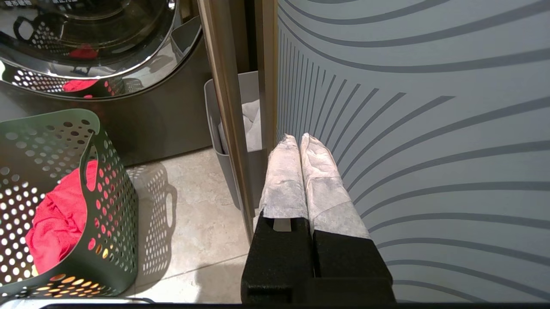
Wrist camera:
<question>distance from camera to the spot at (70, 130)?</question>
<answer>66.9cm.</answer>
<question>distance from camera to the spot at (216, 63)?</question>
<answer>24.8cm.</answer>
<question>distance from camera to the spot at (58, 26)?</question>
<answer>54.3cm.</answer>
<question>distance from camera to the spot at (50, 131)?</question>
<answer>65.9cm.</answer>
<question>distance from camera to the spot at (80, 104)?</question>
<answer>67.3cm.</answer>
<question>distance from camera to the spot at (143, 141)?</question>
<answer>81.6cm.</answer>
